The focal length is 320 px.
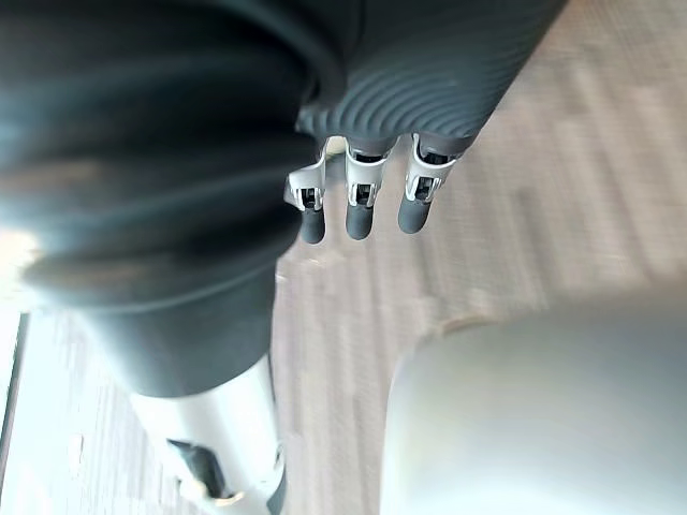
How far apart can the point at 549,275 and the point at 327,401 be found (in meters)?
0.49

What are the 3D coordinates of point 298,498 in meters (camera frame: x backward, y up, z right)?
(-0.700, -0.488, -0.080)

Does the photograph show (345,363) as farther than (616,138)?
Yes

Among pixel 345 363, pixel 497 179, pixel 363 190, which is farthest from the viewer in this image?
pixel 345 363

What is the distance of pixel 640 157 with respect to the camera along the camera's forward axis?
1.611ft

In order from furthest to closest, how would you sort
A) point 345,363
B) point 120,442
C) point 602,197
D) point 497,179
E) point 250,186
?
point 120,442 > point 345,363 > point 497,179 > point 602,197 > point 250,186

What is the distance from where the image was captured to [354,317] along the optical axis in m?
0.71

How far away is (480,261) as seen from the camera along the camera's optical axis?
591 mm

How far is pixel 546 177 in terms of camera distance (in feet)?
1.83

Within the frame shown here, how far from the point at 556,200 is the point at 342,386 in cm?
53.1

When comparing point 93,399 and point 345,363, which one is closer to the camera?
point 345,363

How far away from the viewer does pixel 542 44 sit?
1.966ft

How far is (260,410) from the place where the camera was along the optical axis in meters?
0.07

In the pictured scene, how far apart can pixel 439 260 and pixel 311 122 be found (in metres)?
0.59

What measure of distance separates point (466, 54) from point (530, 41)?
0.59 inches

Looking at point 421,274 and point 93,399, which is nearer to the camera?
point 421,274

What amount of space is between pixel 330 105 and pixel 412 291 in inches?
23.89

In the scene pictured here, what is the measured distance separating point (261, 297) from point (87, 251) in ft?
0.10

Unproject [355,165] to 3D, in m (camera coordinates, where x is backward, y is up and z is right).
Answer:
(-0.141, 0.046, 0.009)

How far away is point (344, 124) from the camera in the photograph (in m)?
0.08

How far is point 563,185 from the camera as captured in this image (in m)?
0.54

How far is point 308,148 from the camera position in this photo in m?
0.07

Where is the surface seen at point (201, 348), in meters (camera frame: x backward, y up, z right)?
(-0.060, -0.014, -0.025)
